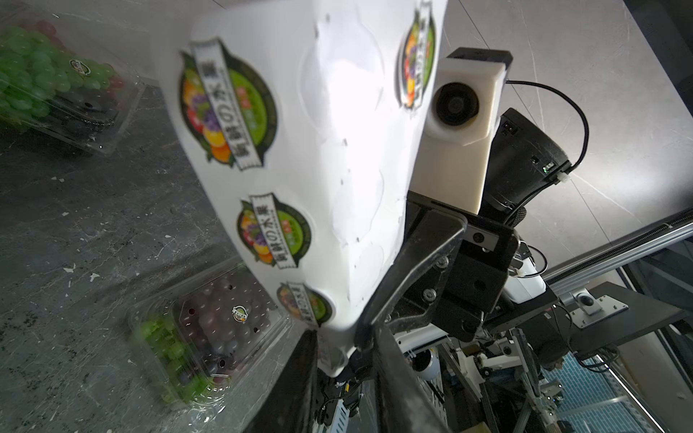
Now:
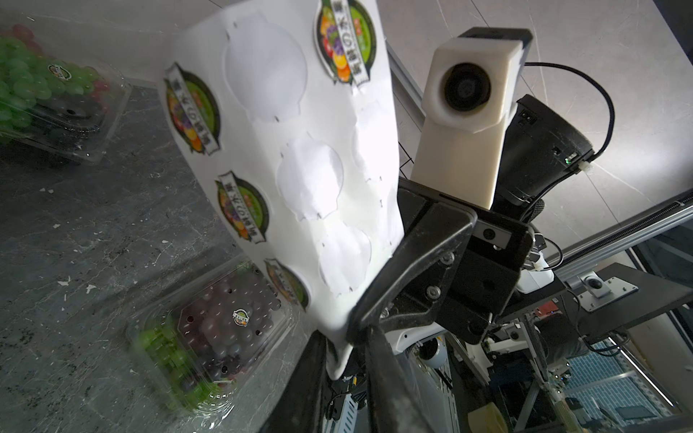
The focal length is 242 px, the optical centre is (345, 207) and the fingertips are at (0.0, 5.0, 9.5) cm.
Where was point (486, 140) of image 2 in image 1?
[474, 152]
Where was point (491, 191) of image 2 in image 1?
[479, 198]
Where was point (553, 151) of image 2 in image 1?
[532, 159]
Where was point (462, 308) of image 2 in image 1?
[456, 308]
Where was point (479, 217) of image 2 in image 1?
[469, 222]
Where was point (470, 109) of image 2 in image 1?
[460, 124]
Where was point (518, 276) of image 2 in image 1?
[505, 277]
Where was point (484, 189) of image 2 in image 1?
[472, 196]
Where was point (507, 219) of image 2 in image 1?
[494, 223]
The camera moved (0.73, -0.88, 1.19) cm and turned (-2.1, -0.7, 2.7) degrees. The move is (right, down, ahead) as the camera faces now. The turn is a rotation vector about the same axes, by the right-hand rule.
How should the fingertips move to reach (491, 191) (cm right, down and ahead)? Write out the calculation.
Same point in image 1: (479, 198)
Lens distortion: small
Corrected for the turn = (479, 198) rotated by (2.1, 0.7, -2.7) degrees = (482, 183)
Parallax in x = 482 - 491 = -9 px, too small to triangulate
Depth ≈ 13.2 cm
Right of the camera = (x - centre x) · depth / focal length = (491 - 345) · 13.2 / 242 = 8.0 cm
Down from the camera = (y - centre y) · depth / focal length = (191 - 207) · 13.2 / 242 = -0.9 cm
From the fingertips = (right, down, depth) - fingertips = (8.0, -0.9, 13.2) - (0.0, 5.0, 9.5) = (8.0, -5.9, 3.7) cm
Between the fingers? no
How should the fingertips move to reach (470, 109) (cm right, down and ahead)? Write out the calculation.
Same point in image 1: (460, 124)
Lens distortion: small
Corrected for the turn = (460, 124) rotated by (2.1, 0.7, -2.7) degrees = (461, 108)
Parallax in x = 461 - 470 = -9 px, too small to triangulate
Depth ≈ 11.1 cm
Right of the camera ≈ 5.7 cm
Down from the camera ≈ -4.2 cm
From the fingertips = (right, down, depth) - fingertips = (5.7, -4.2, 11.1) - (0.0, 5.0, 9.5) = (5.7, -9.2, 1.6) cm
Between the fingers? no
